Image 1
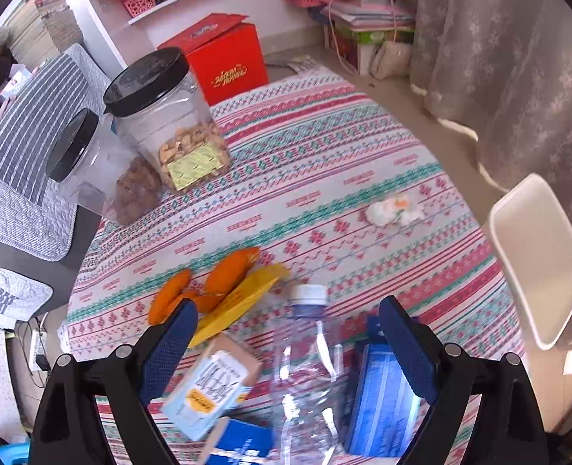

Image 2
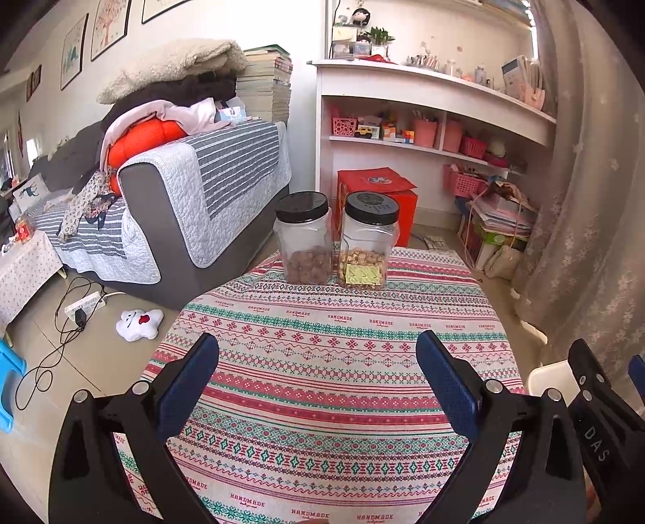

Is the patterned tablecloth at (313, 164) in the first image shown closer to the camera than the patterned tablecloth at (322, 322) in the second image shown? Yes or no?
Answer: Yes
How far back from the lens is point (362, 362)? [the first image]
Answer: 17 cm
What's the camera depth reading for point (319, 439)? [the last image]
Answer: 25 cm
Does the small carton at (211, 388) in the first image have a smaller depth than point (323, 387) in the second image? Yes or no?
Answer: Yes
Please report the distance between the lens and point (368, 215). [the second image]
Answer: 37 cm
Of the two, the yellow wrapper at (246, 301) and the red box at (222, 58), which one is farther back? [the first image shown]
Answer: The red box
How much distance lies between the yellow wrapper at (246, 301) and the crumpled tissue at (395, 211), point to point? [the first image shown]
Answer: 16 cm
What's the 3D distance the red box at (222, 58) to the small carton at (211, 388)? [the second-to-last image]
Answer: 75 cm
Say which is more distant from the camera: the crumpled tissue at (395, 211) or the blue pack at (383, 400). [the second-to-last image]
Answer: The crumpled tissue
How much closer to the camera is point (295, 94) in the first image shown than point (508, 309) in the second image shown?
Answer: 40 cm
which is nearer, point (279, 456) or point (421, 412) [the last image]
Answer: Point (279, 456)
